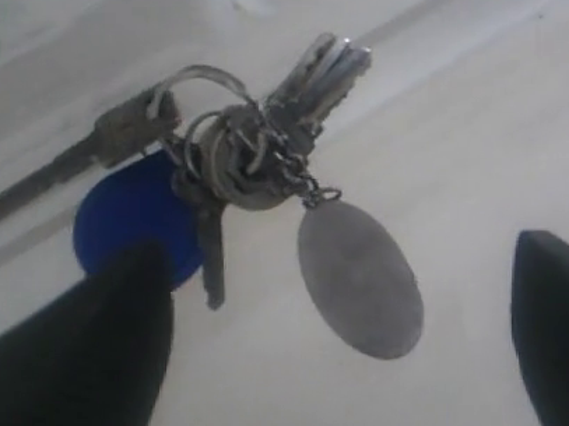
Q1. Work out where to send the fingers, relative to themselves, to reach the keys @ (248,158). Answer in mm. Digits only. Count right and up and forward as positive.
A1. -24, +7, +51

